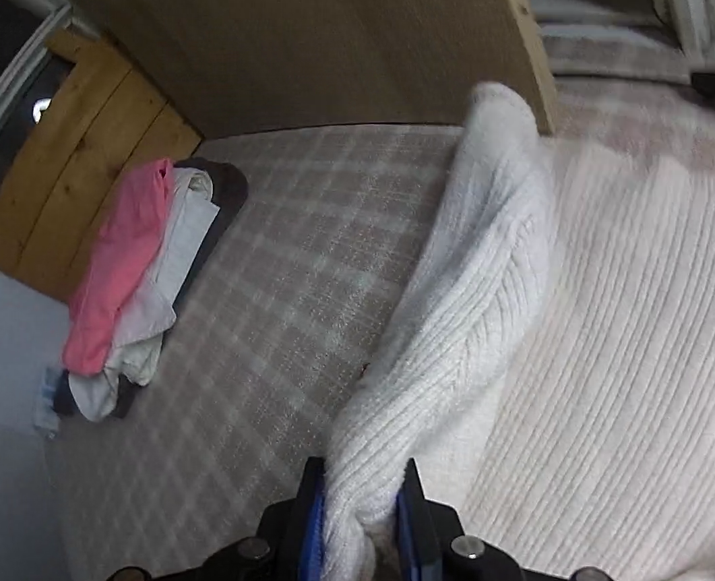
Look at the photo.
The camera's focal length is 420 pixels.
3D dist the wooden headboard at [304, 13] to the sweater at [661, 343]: 29.0 cm.
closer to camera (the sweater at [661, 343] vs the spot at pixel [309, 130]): The sweater at [661, 343].
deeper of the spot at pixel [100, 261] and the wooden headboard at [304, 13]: The spot at pixel [100, 261].
